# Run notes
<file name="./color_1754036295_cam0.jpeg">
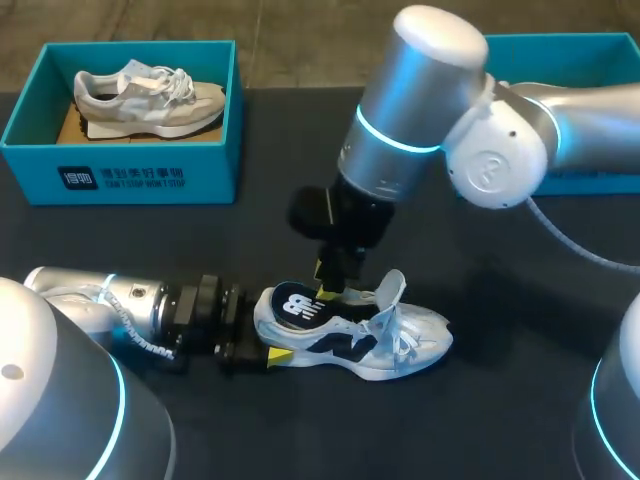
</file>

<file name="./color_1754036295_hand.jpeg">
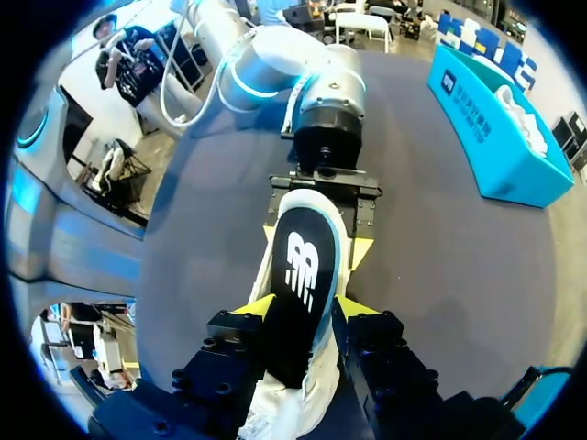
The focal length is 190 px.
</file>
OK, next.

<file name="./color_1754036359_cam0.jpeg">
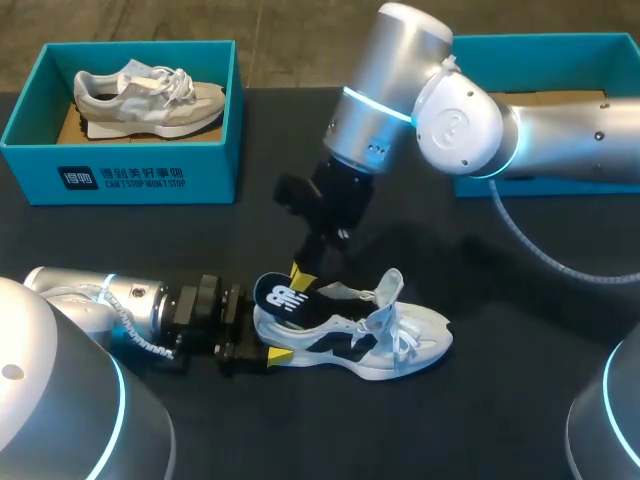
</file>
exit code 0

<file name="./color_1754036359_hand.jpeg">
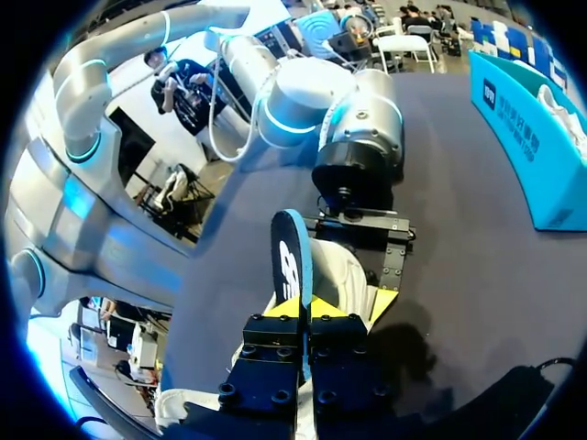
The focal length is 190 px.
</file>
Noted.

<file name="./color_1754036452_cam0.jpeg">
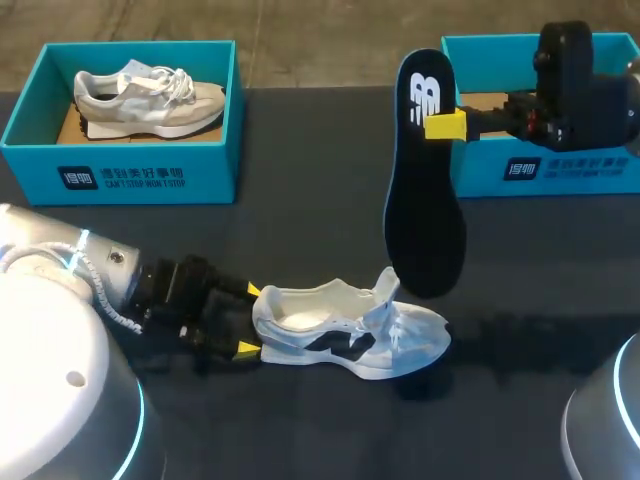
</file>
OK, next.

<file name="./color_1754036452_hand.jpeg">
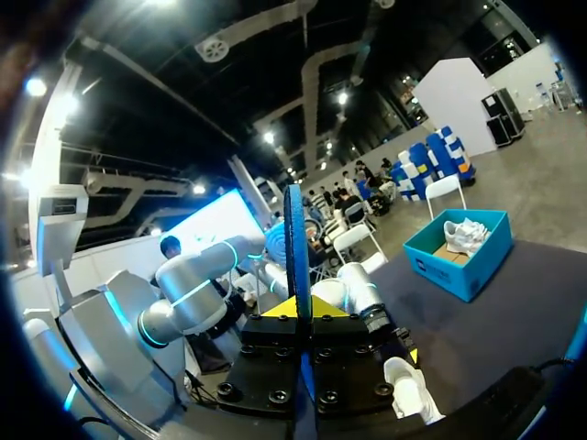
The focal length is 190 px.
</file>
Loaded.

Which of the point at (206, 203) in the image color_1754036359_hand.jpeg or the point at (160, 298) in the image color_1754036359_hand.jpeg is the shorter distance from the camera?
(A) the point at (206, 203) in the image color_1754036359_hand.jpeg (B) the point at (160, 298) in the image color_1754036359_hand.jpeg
B
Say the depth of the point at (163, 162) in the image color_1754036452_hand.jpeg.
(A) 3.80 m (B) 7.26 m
A
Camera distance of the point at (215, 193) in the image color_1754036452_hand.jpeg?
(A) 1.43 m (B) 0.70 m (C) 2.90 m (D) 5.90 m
D
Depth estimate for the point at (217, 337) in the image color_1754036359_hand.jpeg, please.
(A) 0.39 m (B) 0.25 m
B
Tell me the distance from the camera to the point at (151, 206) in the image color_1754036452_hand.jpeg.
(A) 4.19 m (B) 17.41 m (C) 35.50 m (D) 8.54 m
A
